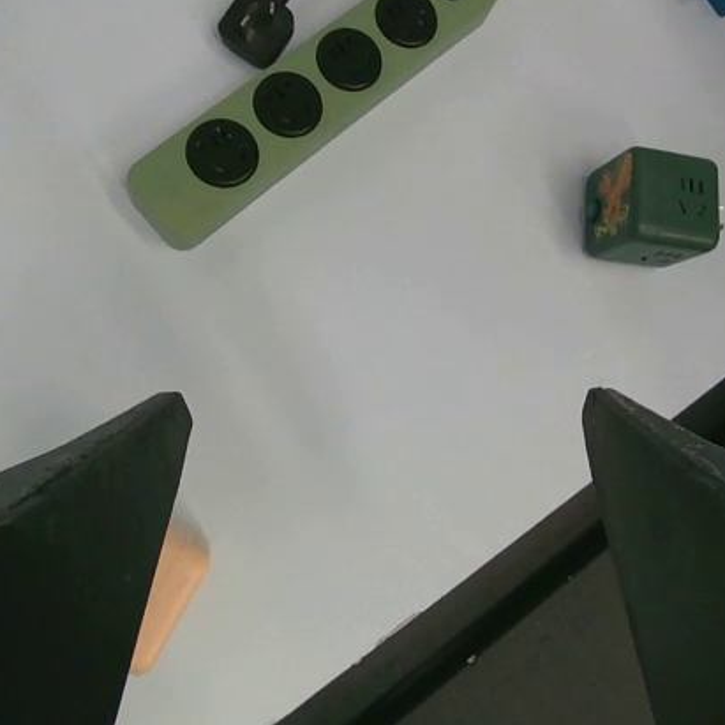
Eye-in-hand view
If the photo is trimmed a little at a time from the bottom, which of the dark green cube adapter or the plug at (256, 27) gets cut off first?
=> the dark green cube adapter
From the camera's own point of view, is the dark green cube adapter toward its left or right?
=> right
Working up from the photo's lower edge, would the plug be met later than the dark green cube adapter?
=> yes
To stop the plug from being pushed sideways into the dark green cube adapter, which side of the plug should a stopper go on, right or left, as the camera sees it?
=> right
